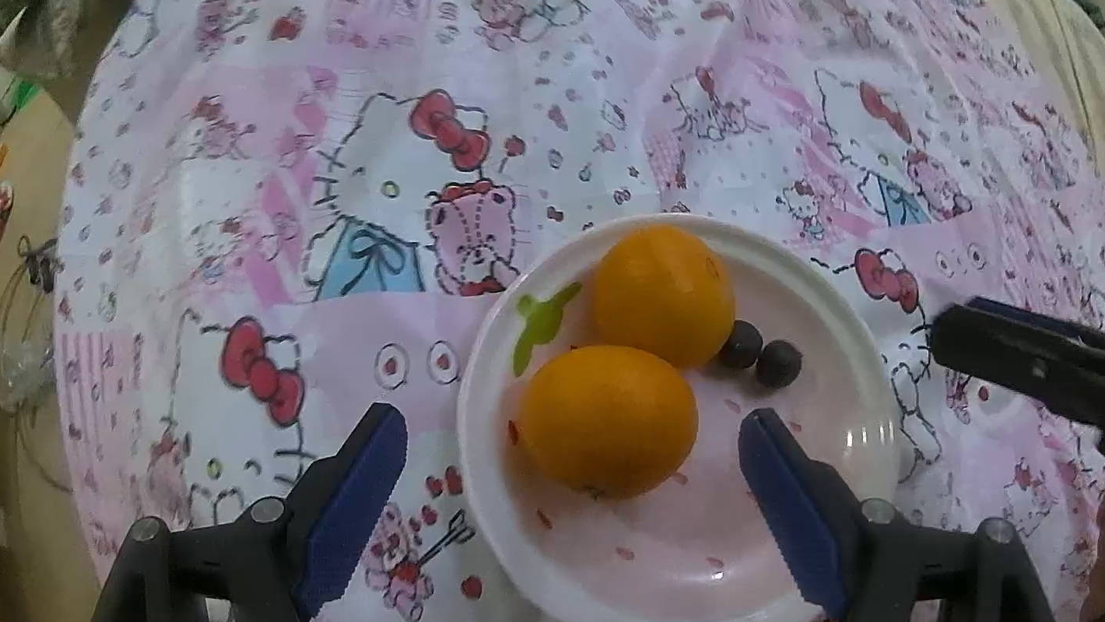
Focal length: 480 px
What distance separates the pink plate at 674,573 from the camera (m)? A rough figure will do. Roughly 0.17 metres from the viewpoint.
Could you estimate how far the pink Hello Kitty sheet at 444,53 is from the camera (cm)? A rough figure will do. The depth is 28 centimetres.
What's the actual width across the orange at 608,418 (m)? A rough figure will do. Around 0.06 metres, I'd say.
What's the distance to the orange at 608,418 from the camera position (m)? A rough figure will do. Looks like 0.15 metres.
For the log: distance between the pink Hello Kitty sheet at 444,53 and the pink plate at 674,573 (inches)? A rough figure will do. Estimated: 12 inches.
